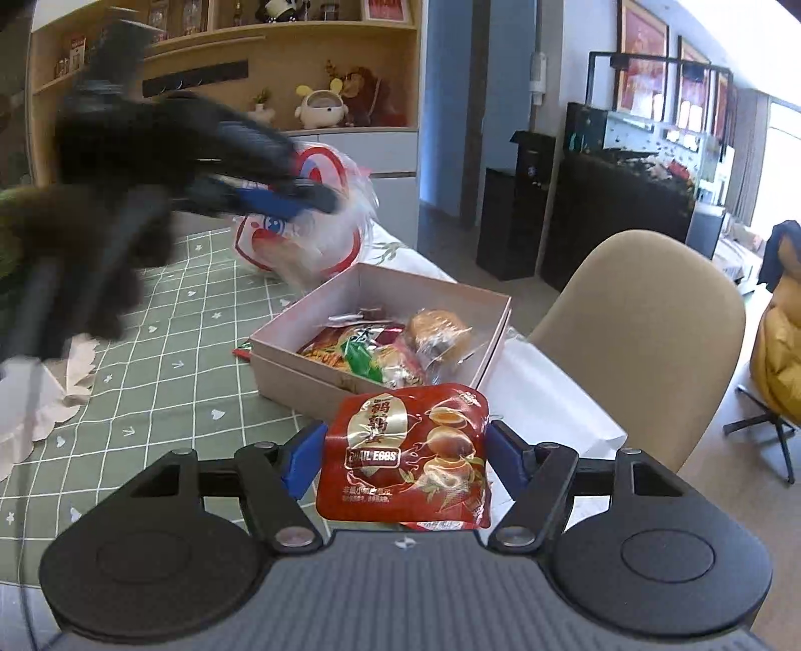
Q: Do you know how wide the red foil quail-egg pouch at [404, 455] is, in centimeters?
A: 5.6 cm
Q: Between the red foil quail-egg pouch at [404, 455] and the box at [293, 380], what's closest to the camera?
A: the red foil quail-egg pouch
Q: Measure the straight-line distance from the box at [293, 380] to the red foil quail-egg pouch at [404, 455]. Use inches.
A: 8.4 in
